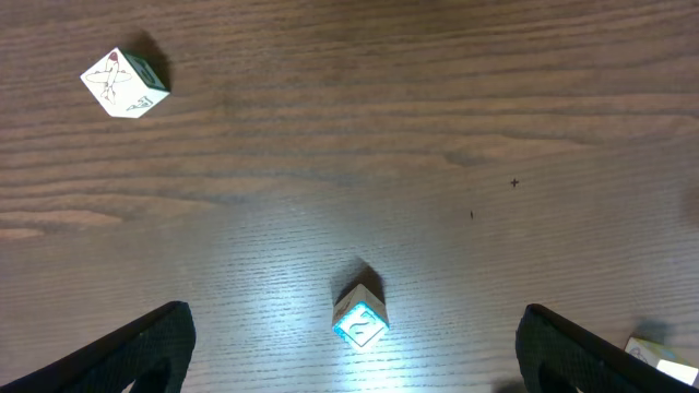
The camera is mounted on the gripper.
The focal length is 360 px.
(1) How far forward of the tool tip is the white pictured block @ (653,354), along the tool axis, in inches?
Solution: 4.3
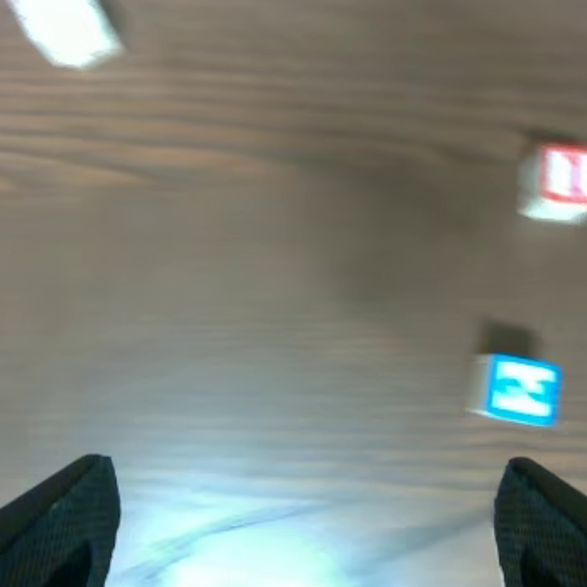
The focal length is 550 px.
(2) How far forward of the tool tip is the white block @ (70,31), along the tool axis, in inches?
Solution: 10.2
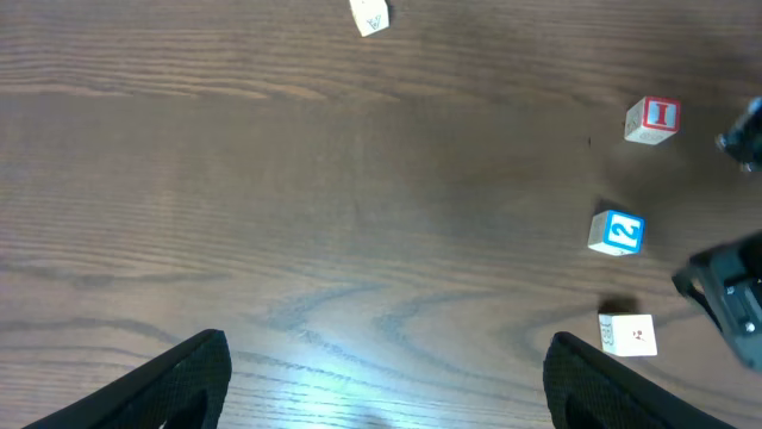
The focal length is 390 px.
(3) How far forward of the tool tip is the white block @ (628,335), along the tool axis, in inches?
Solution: 6.3
